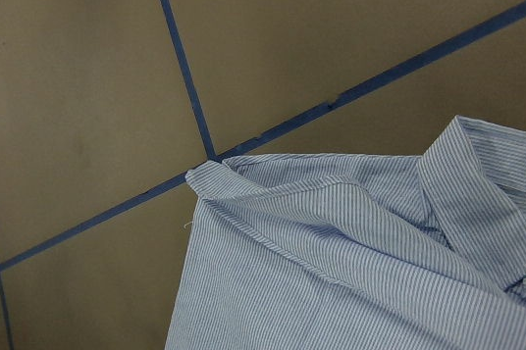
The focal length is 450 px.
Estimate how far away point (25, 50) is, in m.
0.589
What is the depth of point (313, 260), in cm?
36.1
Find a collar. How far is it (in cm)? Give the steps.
Pixel: (479, 156)
Edge pixels: (502, 126), (502, 288)
Apparent size = 288 - 126 = 162 px
Real size ≈ 10.7 cm
Depth = focal length · real size / apparent size = 450 · 10.7 / 162 = 29.7 cm
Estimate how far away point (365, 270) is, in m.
0.334
